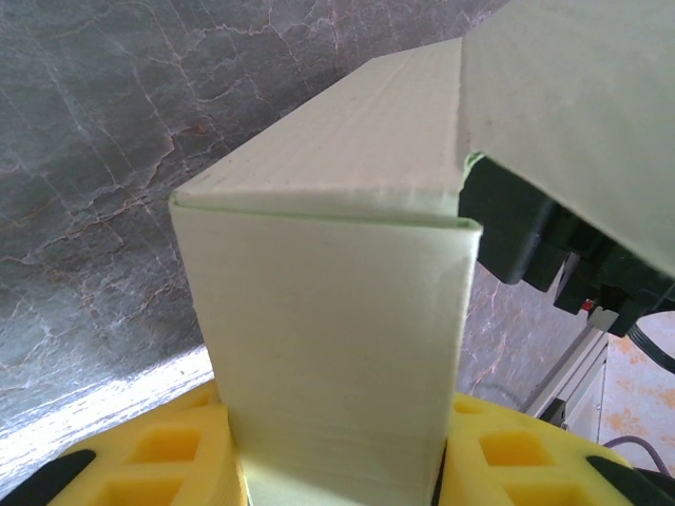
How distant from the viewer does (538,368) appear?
42.2 centimetres

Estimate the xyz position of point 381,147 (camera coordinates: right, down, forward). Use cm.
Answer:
(0.8, -1.7, 6.6)

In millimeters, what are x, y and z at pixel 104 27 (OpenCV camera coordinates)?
(-63, -63, 114)

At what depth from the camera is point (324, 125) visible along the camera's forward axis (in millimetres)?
83

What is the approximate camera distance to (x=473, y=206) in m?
0.154

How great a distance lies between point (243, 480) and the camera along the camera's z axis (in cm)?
8.0

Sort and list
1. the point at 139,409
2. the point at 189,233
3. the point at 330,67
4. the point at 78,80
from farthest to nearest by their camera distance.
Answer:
the point at 330,67
the point at 139,409
the point at 78,80
the point at 189,233

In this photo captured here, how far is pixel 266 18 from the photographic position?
0.149m

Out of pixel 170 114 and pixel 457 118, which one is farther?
pixel 170 114

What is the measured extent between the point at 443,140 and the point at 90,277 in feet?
0.355

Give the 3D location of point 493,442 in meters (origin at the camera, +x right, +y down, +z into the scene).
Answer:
(0.027, 0.032, 0.069)

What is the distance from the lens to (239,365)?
6.9 cm

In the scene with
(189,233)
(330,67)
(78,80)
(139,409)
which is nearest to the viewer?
(189,233)

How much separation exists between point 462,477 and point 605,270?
100mm

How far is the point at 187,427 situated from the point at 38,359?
7.3cm

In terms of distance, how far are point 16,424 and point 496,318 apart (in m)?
0.305

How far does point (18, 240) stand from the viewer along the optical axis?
0.108m

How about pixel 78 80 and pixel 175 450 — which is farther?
pixel 78 80

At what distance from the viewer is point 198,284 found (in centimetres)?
6.4

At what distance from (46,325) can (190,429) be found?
7.3 centimetres

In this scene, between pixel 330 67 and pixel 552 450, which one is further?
pixel 330 67

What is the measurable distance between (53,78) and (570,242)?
16.7 cm

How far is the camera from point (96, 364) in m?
0.126
